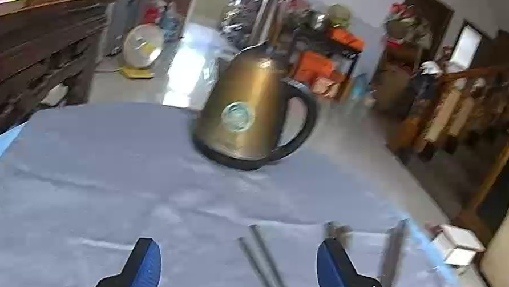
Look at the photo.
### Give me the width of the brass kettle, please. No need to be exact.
Around 21 cm, I'd say.

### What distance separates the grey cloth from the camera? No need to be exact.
48 cm.

